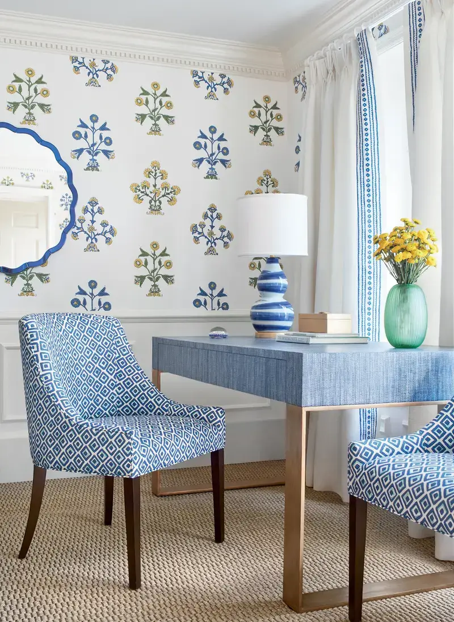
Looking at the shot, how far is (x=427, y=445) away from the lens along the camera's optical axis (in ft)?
5.66

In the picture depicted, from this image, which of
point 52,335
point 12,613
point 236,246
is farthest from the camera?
point 236,246

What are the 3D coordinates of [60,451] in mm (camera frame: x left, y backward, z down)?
(509, -1933, 428)

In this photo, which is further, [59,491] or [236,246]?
[236,246]

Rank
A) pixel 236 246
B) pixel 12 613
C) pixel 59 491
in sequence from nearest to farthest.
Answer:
pixel 12 613 < pixel 59 491 < pixel 236 246

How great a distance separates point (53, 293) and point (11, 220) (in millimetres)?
405

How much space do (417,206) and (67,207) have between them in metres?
1.72

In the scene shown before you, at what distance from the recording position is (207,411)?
222 centimetres

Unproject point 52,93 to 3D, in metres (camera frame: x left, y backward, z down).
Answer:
(0.87, -3.17, -1.09)

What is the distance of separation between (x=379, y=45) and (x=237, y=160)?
969mm

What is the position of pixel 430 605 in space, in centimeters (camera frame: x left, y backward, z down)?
(-56, -176, 82)

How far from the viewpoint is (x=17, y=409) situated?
3.08m

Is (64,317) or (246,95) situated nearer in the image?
(64,317)

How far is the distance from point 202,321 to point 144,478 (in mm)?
873

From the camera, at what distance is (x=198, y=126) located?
3.43 m

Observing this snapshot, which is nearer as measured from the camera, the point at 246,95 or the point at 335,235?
the point at 335,235

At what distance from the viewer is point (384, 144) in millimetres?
2779

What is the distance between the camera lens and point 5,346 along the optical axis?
3.05 m

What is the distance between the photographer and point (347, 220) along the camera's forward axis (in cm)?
283

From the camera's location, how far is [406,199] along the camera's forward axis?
2922mm

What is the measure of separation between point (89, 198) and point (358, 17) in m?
1.55

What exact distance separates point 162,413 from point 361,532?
95 cm

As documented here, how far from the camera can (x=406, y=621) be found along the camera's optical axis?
1657mm
